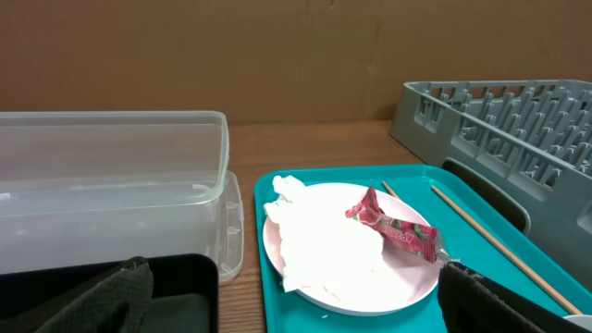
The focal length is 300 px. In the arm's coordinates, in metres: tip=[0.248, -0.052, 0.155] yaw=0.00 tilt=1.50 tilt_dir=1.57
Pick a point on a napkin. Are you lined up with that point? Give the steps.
Napkin: at (319, 244)
Where the gripper would land if it went straight down: below the picture
Error right in the picture ≈ 0.032 m
Error up in the picture ≈ 0.154 m
Picture right, in the arm's axes = (cos(yaw), sin(yaw)) = (cos(0.00), sin(0.00)) = (1.000, 0.000)
Picture up, in the arm's axes = (-sin(yaw), cos(yaw)) = (0.000, 1.000)
Move = error right × picture right + error up × picture up = 0.032 × (1.000, 0.000) + 0.154 × (0.000, 1.000) = (0.032, 0.154) m
New position = tip + move = (0.248, -0.052) + (0.032, 0.154) = (0.280, 0.102) m
Length of the move = √(0.032² + 0.154²) = 0.157 m
Lined up (within 0.02 m)? 0.157 ≥ 0.02, so no
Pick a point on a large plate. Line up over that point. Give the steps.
Large plate: at (407, 278)
Where the gripper would land if it went straight down: below the picture
Error right in the picture ≈ 0.120 m
Error up in the picture ≈ 0.135 m
Picture right, in the arm's axes = (cos(yaw), sin(yaw)) = (cos(0.00), sin(0.00)) = (1.000, 0.000)
Picture up, in the arm's axes = (-sin(yaw), cos(yaw)) = (0.000, 1.000)
Move = error right × picture right + error up × picture up = 0.120 × (1.000, 0.000) + 0.135 × (0.000, 1.000) = (0.120, 0.135) m
New position = tip + move = (0.248, -0.052) + (0.120, 0.135) = (0.368, 0.083) m
Length of the move = √(0.120² + 0.135²) = 0.181 m
Lined up before moving (within 0.02 m)? 0.181 ≥ 0.02, so no
